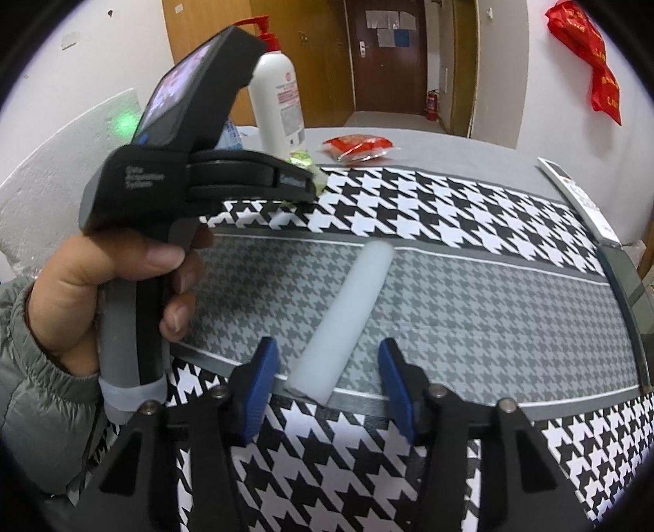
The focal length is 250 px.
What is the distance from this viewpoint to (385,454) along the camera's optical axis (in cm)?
9.4

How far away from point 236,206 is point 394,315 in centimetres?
19.4

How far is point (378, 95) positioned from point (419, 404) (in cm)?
388.2

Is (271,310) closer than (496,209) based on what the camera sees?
Yes

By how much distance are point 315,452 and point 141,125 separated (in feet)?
0.637

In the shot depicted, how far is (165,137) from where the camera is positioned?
6.7 cm

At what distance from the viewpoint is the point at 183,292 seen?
117 mm

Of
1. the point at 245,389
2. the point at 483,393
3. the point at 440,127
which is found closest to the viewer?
the point at 245,389

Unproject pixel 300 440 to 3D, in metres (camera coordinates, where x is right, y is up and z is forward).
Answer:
(-0.013, -0.079, 0.103)

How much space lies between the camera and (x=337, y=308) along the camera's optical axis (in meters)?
0.139

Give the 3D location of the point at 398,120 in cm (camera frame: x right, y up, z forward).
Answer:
(92.3, 206.0, 271.2)

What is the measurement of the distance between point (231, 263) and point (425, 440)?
0.574 feet

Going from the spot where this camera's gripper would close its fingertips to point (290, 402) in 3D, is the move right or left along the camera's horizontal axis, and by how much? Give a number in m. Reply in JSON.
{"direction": "left", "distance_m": 0.020}

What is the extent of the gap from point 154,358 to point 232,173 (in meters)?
0.101

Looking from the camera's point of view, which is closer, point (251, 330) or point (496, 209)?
point (251, 330)

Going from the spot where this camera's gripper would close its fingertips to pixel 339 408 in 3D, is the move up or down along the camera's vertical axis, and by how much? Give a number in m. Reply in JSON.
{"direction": "down", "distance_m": 0.028}

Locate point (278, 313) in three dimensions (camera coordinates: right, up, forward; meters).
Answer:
(-0.030, -0.022, 0.153)

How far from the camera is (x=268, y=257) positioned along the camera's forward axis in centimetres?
18.6

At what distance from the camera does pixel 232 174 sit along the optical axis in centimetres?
8.5

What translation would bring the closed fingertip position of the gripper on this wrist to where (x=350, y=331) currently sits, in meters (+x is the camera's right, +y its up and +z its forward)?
(0.011, 0.009, 0.001)

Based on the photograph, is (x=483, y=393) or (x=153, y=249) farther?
(x=483, y=393)

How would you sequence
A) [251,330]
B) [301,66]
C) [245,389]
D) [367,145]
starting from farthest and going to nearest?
[301,66] > [367,145] > [251,330] > [245,389]

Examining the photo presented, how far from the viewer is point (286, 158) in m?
0.272

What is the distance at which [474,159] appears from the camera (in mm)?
271

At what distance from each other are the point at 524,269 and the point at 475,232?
5.3 centimetres

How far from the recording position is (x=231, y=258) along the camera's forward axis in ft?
0.627

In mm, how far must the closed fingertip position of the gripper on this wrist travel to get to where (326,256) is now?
72
